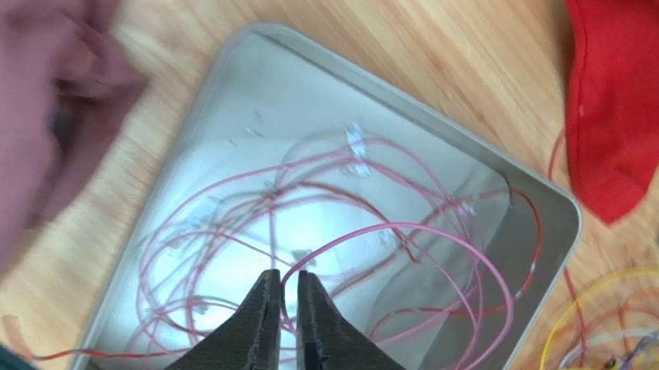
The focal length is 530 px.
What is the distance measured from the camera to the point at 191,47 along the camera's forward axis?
0.241 meters

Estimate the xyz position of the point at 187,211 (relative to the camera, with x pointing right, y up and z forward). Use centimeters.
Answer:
(-7.0, -1.3, 25.3)

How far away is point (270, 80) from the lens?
25.3cm

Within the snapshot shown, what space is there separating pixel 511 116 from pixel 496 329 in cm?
11.4

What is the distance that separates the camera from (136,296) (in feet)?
0.830

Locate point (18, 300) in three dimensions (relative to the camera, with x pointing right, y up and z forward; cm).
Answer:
(-14.9, -5.5, 23.9)

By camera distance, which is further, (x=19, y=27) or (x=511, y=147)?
(x=511, y=147)

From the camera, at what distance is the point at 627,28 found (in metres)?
0.270

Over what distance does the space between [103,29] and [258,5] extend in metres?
0.070

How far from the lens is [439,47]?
10.88 inches

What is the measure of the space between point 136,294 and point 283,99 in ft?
0.395

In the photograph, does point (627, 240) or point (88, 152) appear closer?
point (88, 152)

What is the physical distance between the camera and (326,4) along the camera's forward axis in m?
0.255

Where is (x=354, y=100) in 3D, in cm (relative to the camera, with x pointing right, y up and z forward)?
(1.2, 4.2, 26.6)

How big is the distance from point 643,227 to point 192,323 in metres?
0.279

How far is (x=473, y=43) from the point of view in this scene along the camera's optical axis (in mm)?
281

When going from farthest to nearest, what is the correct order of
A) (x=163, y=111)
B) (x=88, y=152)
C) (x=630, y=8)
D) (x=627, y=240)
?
(x=627, y=240) > (x=630, y=8) > (x=163, y=111) > (x=88, y=152)

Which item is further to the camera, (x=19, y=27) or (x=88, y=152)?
(x=88, y=152)

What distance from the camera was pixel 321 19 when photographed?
0.841 ft

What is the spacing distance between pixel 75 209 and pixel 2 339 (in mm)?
75

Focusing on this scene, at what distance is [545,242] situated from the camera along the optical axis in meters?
0.265

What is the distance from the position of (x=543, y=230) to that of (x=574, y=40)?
108 millimetres

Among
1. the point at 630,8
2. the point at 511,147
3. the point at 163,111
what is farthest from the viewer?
the point at 511,147
